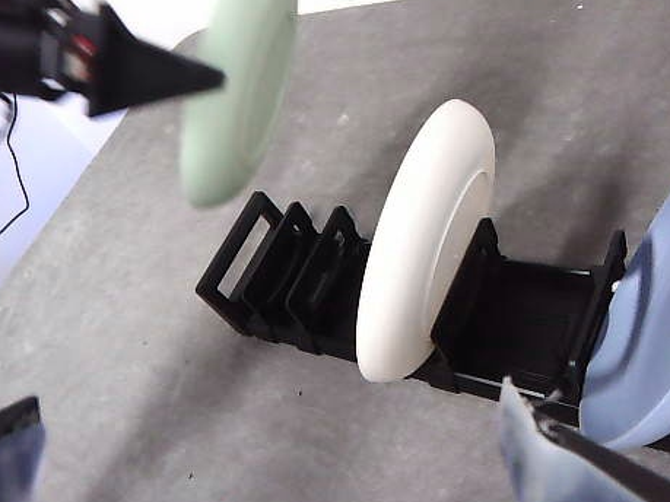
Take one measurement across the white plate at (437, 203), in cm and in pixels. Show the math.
Physical span ~ 18.3 cm
Edge pixels: (366, 379), (476, 110)
Apparent span = sqrt((476 - 366)**2 + (379 - 110)**2) = 291 px
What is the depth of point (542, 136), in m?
0.599
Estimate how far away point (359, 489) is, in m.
0.494
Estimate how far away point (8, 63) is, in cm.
35.4
